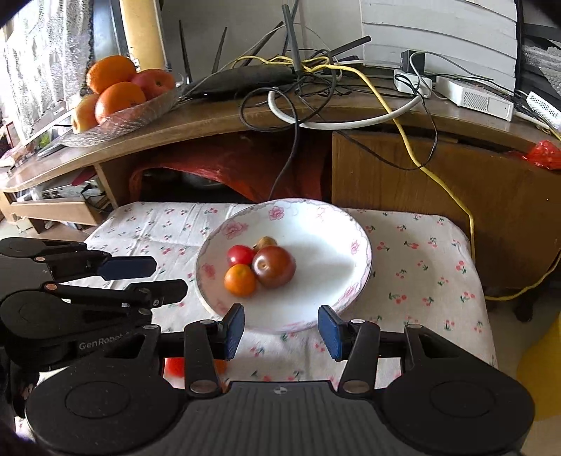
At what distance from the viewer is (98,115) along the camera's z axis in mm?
256

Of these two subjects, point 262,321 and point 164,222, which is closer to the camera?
point 262,321

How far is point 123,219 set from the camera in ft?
1.213

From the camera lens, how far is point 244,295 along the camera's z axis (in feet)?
0.773

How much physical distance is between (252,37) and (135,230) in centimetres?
49.9

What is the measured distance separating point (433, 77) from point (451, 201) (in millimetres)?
259

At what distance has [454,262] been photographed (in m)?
0.237

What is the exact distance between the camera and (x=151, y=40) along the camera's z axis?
33.8cm

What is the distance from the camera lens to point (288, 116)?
9.48 inches

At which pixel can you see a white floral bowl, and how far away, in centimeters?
[337, 242], 26.9 centimeters

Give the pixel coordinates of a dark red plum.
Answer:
(274,267)

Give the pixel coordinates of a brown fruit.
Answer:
(265, 242)

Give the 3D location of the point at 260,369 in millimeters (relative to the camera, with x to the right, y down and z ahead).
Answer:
(-17, 100, 197)

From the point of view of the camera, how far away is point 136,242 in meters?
0.326

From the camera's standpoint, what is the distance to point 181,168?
37.6 cm

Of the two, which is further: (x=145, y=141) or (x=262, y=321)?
(x=145, y=141)

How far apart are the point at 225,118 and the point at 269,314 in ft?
0.703

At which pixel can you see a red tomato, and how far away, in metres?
(240, 255), 0.253 metres

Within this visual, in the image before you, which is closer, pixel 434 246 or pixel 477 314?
pixel 477 314

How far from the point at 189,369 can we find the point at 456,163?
0.309 m

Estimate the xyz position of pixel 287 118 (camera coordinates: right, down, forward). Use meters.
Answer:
(0.005, -0.130, 0.240)
